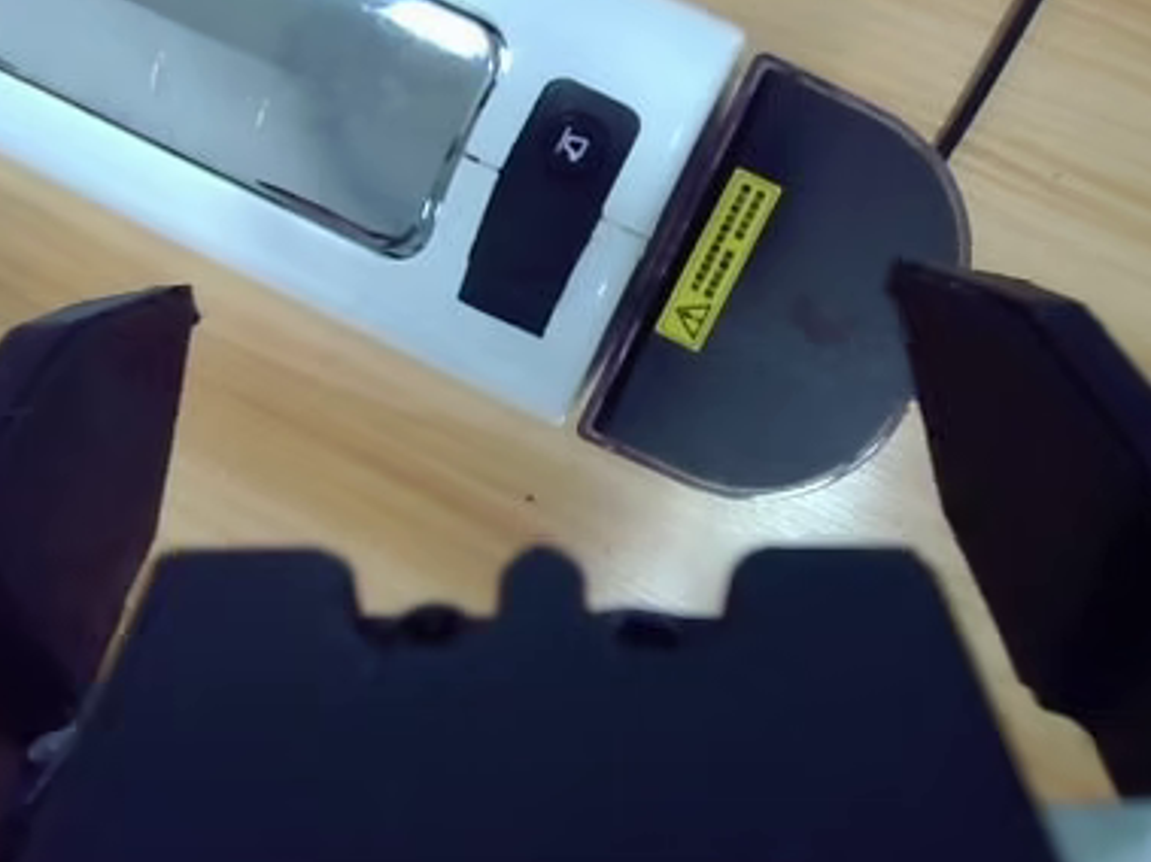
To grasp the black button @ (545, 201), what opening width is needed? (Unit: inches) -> 0.8 inches
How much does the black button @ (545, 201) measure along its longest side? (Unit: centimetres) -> 4.8 centimetres
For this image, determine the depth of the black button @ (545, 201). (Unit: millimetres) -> 172 millimetres
